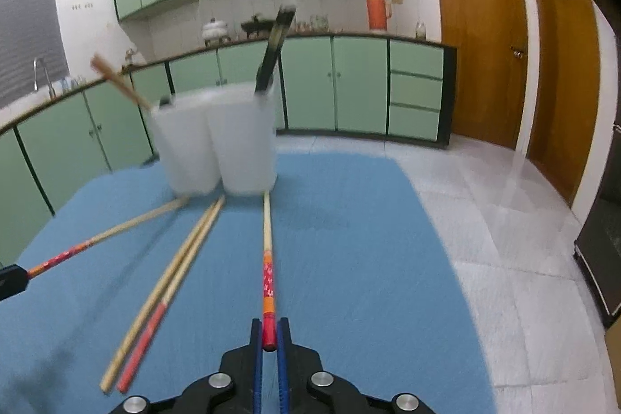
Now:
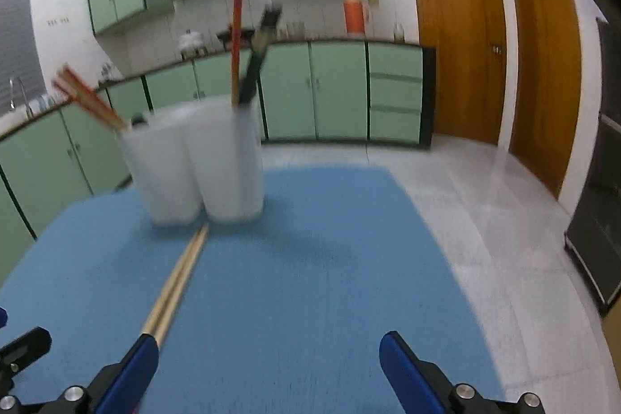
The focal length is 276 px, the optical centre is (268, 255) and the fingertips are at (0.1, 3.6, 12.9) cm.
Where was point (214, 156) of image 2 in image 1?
[234, 136]
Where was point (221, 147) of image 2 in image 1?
[239, 127]
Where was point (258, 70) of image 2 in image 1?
[275, 62]
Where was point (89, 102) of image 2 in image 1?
[121, 82]
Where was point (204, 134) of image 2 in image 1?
[226, 116]
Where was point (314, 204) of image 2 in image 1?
[321, 183]
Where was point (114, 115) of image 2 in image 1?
[140, 97]
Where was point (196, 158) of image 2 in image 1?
[216, 137]
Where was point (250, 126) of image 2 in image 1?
[267, 111]
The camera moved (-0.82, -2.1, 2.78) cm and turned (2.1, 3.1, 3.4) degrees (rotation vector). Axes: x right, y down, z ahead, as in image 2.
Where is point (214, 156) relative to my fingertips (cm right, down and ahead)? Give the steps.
Match in image 1: (234, 136)
Lens distortion: small
Corrected for the turn = (234, 136) rotated by (-2.1, -3.1, -3.4) degrees = (213, 149)
Parallax in y = 149 - 156 = -7 px, too small to triangulate
Estimated depth ≈ 24.9 cm
Right of the camera ≈ -5.1 cm
Down from the camera ≈ -9.5 cm
Offset = (right, down, depth) - fingertips = (-5.1, -9.5, 24.9) - (0.1, 3.6, 12.9) = (-5.2, -13.1, 12.0) cm
Between the fingers? no
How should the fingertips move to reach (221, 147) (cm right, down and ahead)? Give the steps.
Match in image 1: (239, 127)
Lens distortion: small
Corrected for the turn = (239, 127) rotated by (-2.1, -3.1, -3.4) degrees = (217, 140)
Parallax in y = 140 - 147 = -7 px, too small to triangulate
Estimated depth ≈ 24.0 cm
Right of the camera ≈ -4.3 cm
Down from the camera ≈ -10.0 cm
Offset = (right, down, depth) - fingertips = (-4.3, -10.0, 24.0) - (0.1, 3.6, 12.9) = (-4.4, -13.6, 11.1) cm
Between the fingers? no
